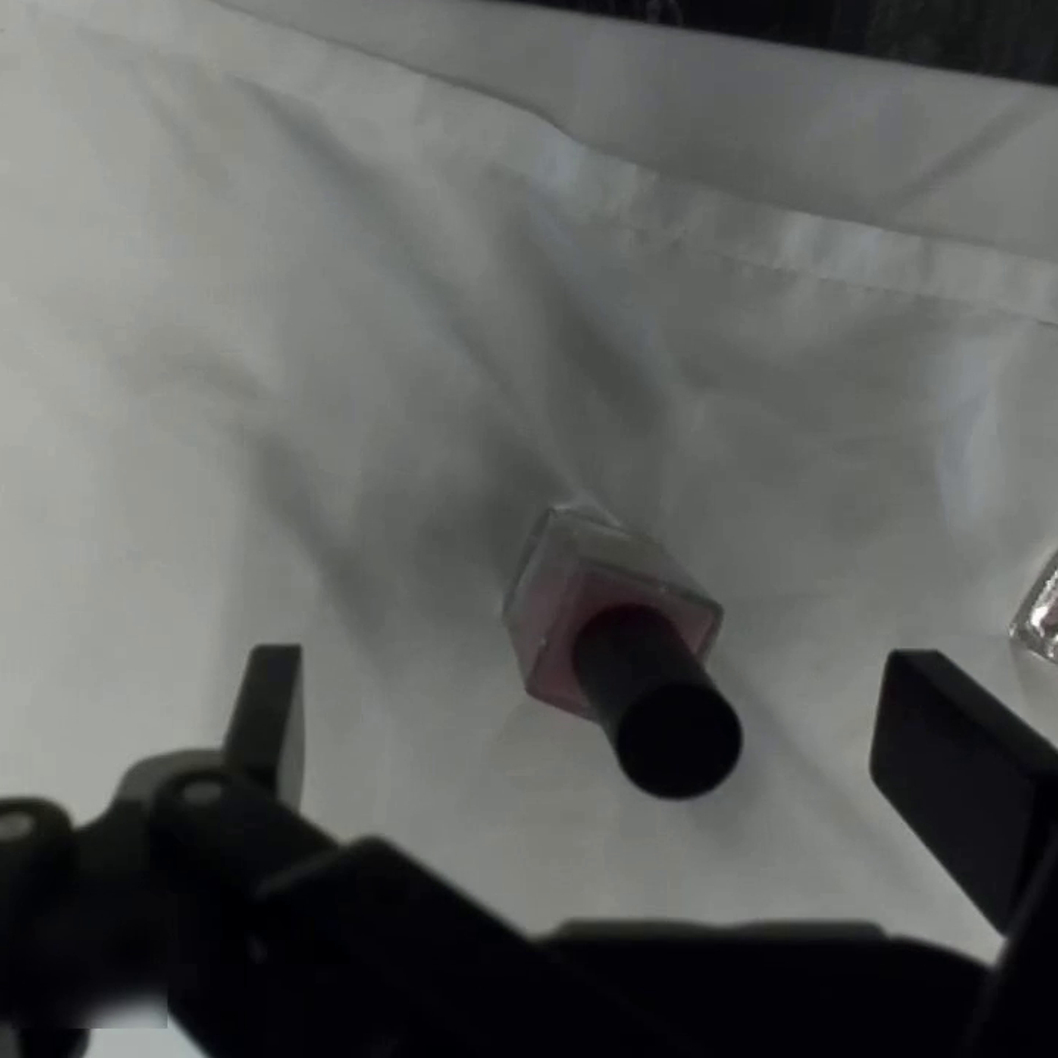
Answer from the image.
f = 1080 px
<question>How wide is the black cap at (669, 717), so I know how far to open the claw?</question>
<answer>1.5 cm</answer>
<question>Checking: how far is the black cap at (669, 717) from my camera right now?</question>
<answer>14.7 cm</answer>
